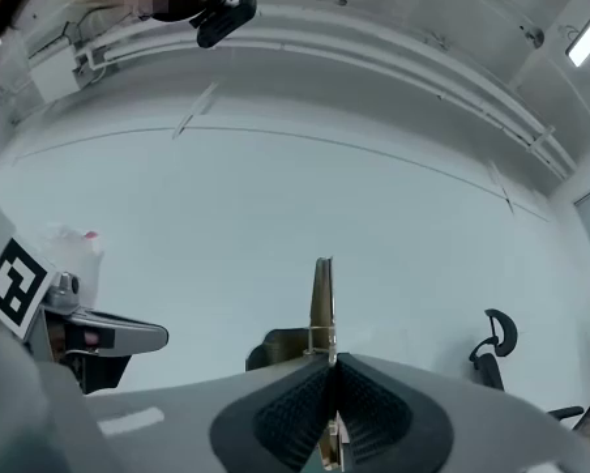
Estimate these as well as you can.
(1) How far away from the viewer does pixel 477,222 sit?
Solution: About 37in.
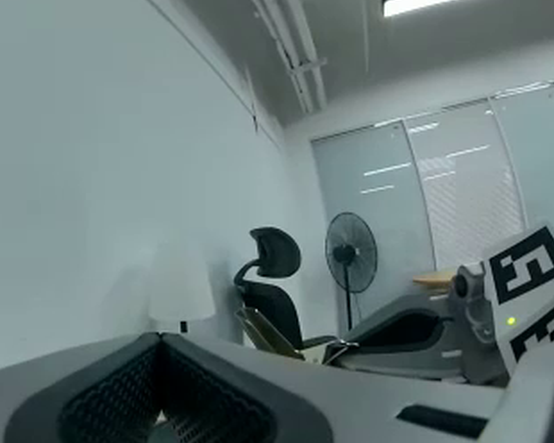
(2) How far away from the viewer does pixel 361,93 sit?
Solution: About 128in.
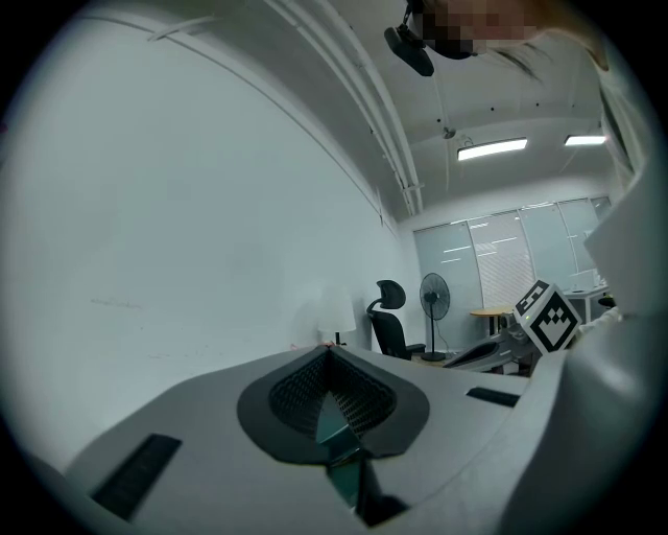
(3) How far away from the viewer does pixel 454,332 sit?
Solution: About 91in.
